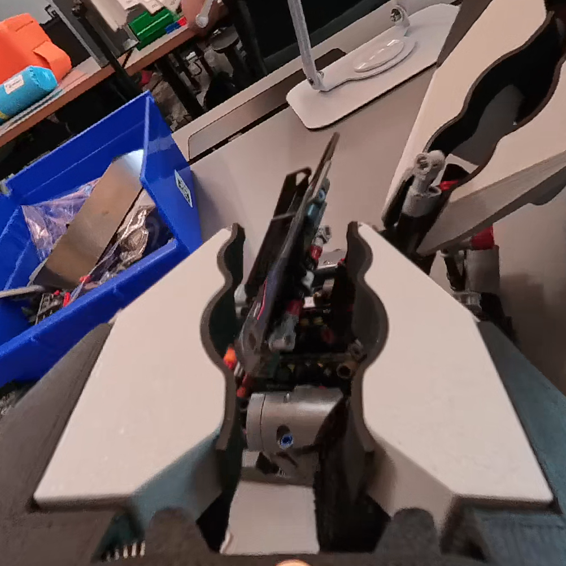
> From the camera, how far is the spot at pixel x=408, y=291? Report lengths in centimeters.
It's about 10.1 cm away.
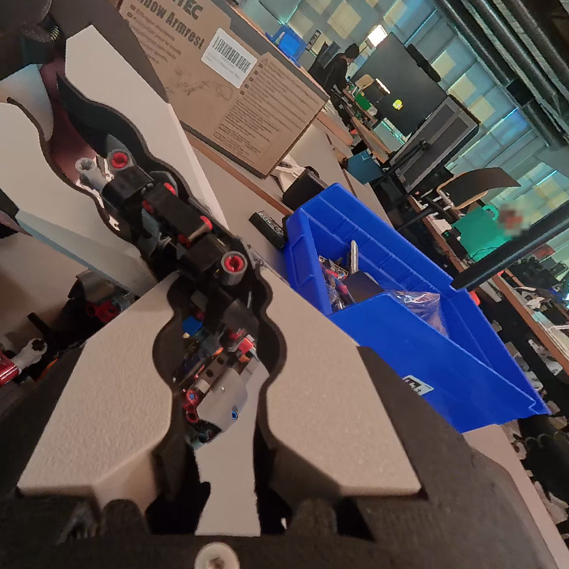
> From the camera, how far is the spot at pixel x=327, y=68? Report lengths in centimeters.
It's about 535.3 cm away.
